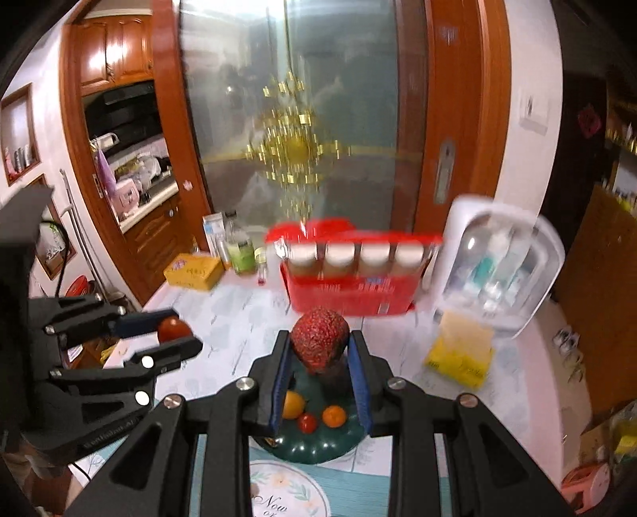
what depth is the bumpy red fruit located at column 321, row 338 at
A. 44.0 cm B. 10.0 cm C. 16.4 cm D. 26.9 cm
B.
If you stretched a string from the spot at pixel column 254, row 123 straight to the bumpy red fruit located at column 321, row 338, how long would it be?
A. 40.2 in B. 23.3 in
B.
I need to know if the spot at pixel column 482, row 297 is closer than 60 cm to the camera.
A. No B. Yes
B.
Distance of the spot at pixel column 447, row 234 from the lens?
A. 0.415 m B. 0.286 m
A.
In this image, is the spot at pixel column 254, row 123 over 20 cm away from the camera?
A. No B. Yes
B.
